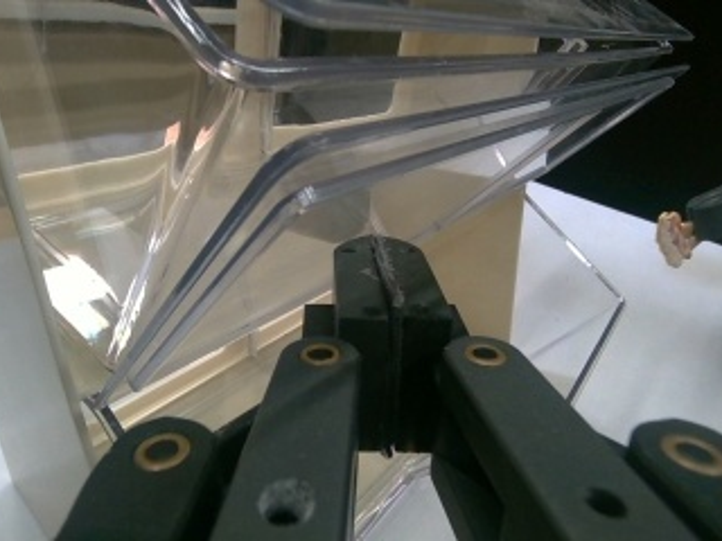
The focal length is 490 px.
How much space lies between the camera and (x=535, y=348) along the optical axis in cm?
36.6

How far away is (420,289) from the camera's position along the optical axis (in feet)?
0.296

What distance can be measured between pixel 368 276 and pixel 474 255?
9.42 inches

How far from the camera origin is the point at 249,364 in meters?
0.292

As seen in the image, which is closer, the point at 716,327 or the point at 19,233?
the point at 19,233

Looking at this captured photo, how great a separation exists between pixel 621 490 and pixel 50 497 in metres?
0.178

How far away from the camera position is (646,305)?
0.446m

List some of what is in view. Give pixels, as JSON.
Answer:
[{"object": "clear drawer", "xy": [217, 192]}]

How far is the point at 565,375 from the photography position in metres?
0.344

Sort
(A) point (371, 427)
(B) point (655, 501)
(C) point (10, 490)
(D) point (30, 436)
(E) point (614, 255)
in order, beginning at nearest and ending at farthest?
(B) point (655, 501) → (A) point (371, 427) → (D) point (30, 436) → (C) point (10, 490) → (E) point (614, 255)

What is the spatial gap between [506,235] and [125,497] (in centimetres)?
28.6

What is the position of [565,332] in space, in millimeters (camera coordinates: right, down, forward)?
(156, 48, 390)

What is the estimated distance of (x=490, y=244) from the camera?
12.46 inches

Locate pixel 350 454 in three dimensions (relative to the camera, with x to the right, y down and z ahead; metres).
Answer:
(-0.001, 0.021, 0.056)

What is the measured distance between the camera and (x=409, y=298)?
3.42 inches

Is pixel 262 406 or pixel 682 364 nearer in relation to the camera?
pixel 262 406

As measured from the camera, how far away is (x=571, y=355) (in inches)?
14.40

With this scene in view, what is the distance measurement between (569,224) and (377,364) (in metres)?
0.559
